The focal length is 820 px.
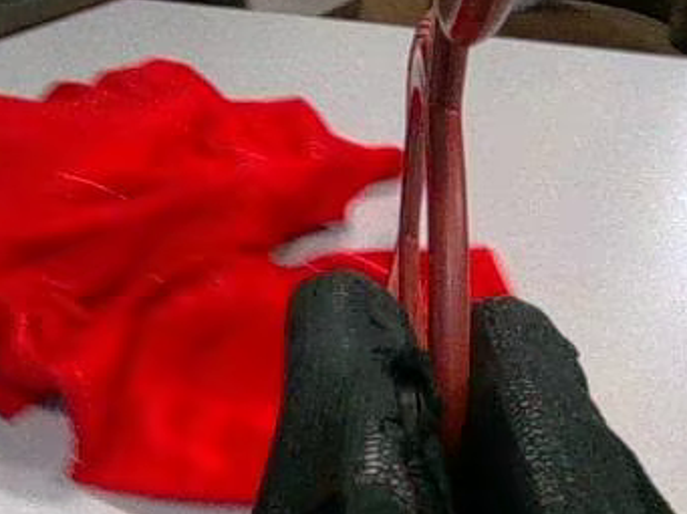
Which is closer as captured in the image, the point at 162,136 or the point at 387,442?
the point at 387,442

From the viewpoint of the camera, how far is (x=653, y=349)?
11.57 inches

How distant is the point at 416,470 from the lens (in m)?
0.06

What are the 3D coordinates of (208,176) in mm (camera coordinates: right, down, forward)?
(-51, -30, 310)

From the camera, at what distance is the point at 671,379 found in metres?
0.28

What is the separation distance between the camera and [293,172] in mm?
335

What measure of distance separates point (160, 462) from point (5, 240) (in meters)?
0.10

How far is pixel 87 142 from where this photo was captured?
0.31 meters

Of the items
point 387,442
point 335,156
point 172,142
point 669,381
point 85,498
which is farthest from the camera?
point 335,156

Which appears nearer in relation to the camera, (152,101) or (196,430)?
(196,430)

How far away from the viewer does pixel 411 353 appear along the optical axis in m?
0.07

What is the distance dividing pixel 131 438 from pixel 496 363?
0.20 meters

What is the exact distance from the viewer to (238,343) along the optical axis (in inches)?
10.98

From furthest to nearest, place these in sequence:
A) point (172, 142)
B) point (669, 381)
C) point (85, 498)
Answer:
point (172, 142) > point (669, 381) > point (85, 498)

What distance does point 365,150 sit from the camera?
0.41 meters

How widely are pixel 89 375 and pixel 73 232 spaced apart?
5.9 centimetres

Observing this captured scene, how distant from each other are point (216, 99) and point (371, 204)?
10.0 centimetres

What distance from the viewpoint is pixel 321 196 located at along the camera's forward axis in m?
0.35

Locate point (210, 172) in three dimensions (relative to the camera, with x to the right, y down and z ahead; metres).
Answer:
(-0.050, -0.032, 0.311)

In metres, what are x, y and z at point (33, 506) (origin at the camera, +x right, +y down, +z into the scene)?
(-0.089, 0.072, 0.238)

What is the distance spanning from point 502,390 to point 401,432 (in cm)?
1.2

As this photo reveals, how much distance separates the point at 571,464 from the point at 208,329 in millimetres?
229

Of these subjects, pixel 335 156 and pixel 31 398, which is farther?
pixel 335 156
